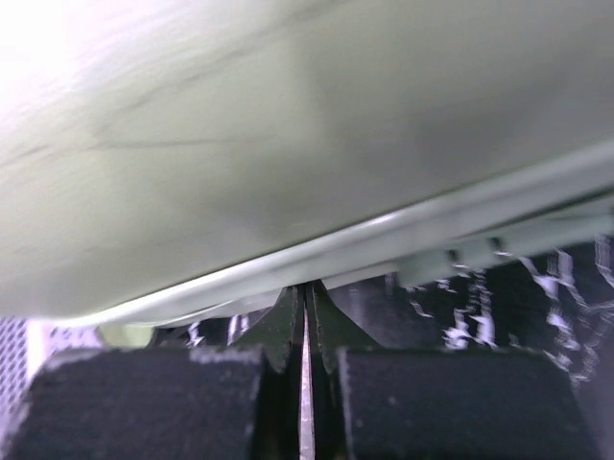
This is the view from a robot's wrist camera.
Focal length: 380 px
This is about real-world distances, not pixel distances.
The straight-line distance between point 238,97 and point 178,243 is 5.1 cm.
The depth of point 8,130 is 6.4 cm.
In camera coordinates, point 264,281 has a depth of 11.8 cm.
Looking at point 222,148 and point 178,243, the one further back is point 178,243.
